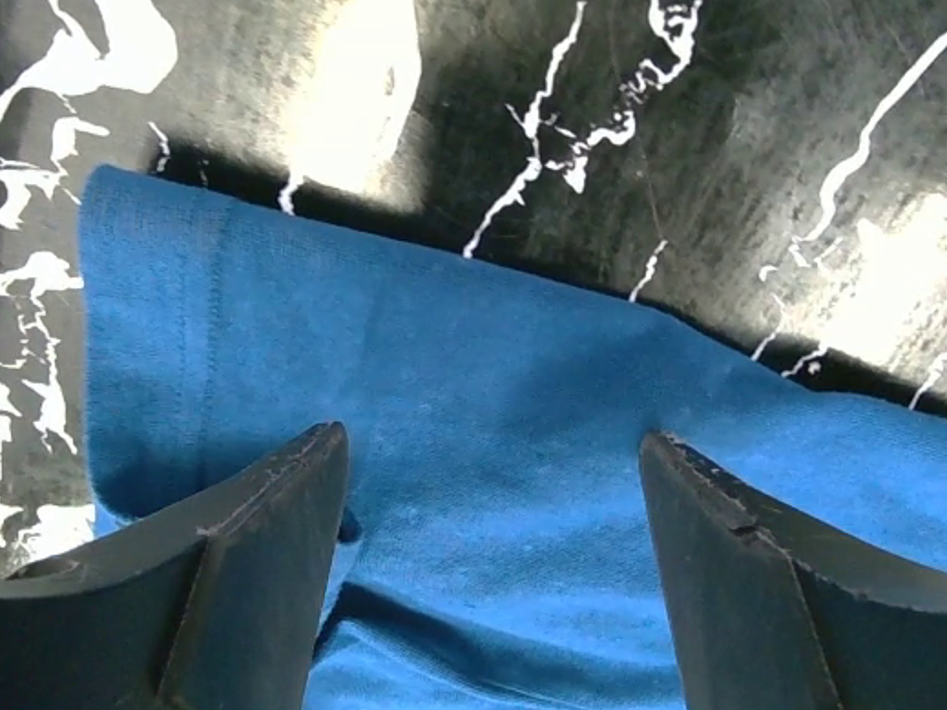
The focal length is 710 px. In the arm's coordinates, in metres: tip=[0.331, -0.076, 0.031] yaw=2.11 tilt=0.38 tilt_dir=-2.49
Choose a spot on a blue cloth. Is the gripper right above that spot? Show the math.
Blue cloth: at (497, 652)
Spot straight below the gripper: (496, 415)
Error right in the image ~ 0.002 m
Error up in the image ~ -0.077 m
Image right, in the arm's axes = (cos(yaw), sin(yaw)) = (cos(2.11), sin(2.11)) = (-0.513, 0.858)
Image up, in the arm's axes = (-sin(yaw), cos(yaw)) = (-0.858, -0.513)
Move = error right * image right + error up * image up = 0.002 * (-0.513, 0.858) + (-0.077) * (-0.858, -0.513) = (0.065, 0.041) m
New position = tip + move = (0.331, -0.076) + (0.065, 0.041) = (0.396, -0.035) m
Length of the move = sqrt(0.065**2 + 0.041**2) = 0.077 m
Lined up (within 0.02 m)? 0.077 >= 0.02, so no
